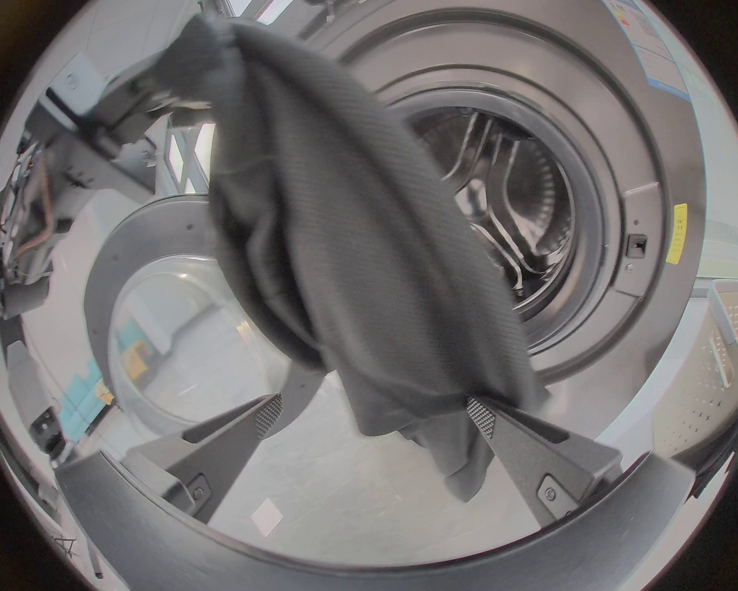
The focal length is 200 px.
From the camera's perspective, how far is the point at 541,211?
0.33 meters

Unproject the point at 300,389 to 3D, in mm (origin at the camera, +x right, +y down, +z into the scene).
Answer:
(-123, 170, 327)

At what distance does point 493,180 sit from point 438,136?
0.16 metres

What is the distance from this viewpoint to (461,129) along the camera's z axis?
32.1 cm

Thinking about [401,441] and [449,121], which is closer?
[449,121]

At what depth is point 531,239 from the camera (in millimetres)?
363

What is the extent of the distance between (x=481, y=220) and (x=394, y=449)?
59.6 centimetres

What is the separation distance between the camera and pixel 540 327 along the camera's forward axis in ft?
0.60

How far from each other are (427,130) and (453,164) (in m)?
0.11

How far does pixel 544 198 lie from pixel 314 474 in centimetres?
88.0

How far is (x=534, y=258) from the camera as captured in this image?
38.0cm

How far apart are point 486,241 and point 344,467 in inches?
26.59

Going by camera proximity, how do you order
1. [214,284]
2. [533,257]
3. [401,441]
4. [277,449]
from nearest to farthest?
[214,284] < [533,257] < [401,441] < [277,449]

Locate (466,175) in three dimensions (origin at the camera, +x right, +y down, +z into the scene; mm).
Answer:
(201, -249, 353)

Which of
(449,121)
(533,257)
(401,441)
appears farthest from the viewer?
(401,441)

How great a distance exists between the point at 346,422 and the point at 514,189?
2.455 feet

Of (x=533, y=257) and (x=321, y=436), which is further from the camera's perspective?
(x=321, y=436)

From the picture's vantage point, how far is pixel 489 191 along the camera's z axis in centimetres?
34.4

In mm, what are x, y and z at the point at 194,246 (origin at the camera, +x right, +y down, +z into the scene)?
(-230, -63, 207)

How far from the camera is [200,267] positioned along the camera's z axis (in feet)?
0.71

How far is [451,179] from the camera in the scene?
377mm

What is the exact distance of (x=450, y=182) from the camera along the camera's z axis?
381 mm
